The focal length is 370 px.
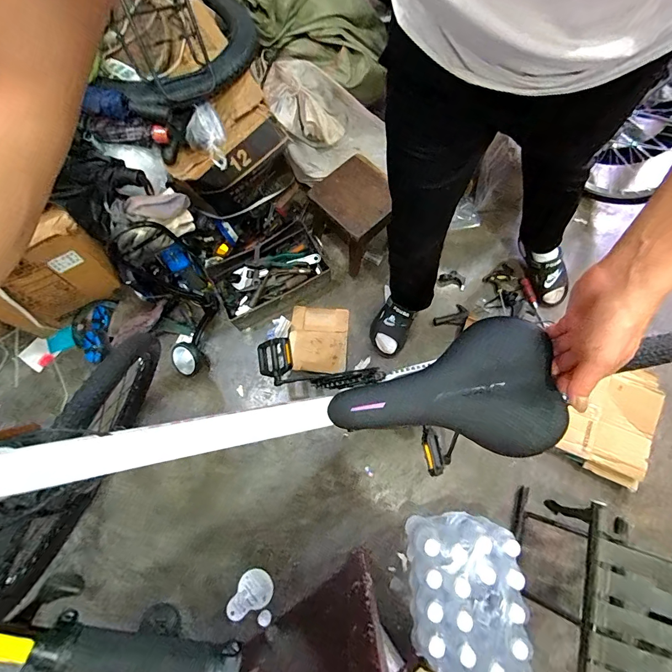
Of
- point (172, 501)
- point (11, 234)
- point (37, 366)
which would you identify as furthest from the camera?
point (37, 366)

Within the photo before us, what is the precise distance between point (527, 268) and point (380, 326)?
0.56 metres

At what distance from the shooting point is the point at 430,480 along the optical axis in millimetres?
1107

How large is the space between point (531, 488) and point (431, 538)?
1.315 feet

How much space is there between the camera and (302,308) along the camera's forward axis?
126.4 cm

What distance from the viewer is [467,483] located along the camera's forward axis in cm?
109.7

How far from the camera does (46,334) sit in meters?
1.25

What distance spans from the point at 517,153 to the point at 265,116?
77.1 cm

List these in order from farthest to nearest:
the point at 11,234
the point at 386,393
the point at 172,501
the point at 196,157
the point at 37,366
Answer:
1. the point at 37,366
2. the point at 172,501
3. the point at 196,157
4. the point at 386,393
5. the point at 11,234

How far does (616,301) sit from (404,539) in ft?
3.11

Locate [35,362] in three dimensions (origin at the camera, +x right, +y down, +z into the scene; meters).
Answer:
(-0.991, 0.085, 1.229)

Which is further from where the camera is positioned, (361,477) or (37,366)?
(37,366)

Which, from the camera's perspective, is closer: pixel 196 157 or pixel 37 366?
pixel 196 157

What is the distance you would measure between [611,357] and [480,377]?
0.12 meters

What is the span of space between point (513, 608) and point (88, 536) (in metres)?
1.12

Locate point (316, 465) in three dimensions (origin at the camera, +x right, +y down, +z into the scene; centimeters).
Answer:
(-5.8, 38.8, 113.5)

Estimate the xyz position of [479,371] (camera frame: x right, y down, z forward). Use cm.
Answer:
(16.5, 4.0, 42.5)

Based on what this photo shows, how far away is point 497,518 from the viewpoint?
1.07 m

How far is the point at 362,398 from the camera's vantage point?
432mm

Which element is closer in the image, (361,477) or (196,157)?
(196,157)

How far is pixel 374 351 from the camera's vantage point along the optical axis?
1.21 metres

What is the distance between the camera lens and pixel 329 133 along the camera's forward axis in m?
1.24

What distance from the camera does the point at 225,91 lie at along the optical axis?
3.285 ft
